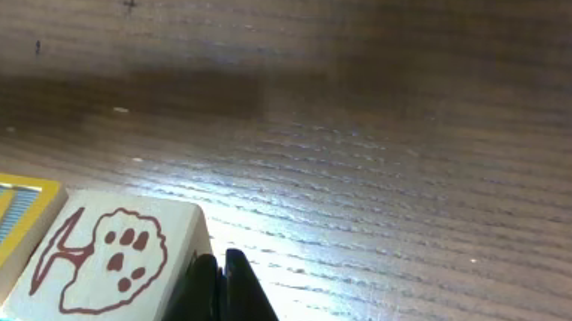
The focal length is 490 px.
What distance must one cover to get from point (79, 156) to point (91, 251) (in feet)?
0.250

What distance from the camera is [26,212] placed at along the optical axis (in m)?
0.098

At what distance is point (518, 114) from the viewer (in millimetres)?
143

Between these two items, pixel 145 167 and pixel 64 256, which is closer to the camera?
pixel 64 256

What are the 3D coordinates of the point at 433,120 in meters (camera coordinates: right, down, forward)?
(0.041, -0.012, 0.146)

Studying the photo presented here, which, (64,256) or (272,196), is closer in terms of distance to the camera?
(64,256)

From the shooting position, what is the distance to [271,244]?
157mm

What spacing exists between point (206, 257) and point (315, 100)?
0.072 meters

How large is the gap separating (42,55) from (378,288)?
0.133 meters

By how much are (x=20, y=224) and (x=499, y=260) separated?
12.8 centimetres

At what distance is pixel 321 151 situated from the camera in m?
0.150

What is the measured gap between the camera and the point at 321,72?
0.480ft

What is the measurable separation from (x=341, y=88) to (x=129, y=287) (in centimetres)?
8.7

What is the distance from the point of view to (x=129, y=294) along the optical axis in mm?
86

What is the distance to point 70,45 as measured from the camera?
0.152 metres

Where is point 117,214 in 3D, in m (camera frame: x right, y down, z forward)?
(-0.035, 0.011, 0.099)

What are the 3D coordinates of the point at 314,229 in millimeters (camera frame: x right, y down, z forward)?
(8, 21, 155)

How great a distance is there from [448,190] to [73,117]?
120mm

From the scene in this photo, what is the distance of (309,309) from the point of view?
0.159 m

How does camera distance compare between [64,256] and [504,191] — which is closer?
[64,256]

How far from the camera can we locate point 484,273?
152 mm
